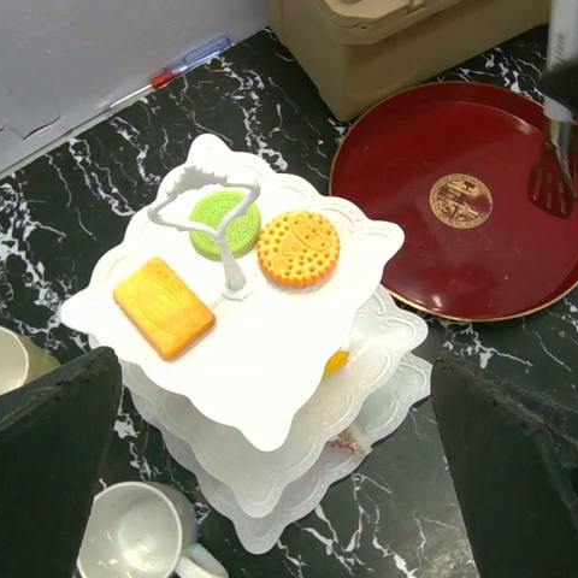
As the camera sees it, on which side, left or right, is the yellow rectangular biscuit at (158, 301) free to be touched without a sideways swipe also catching the orange round biscuit at (300, 243)?
Left.
To move the yellow rectangular biscuit at (158, 301) away from the middle of the image, do I slide it left or right?
Left.
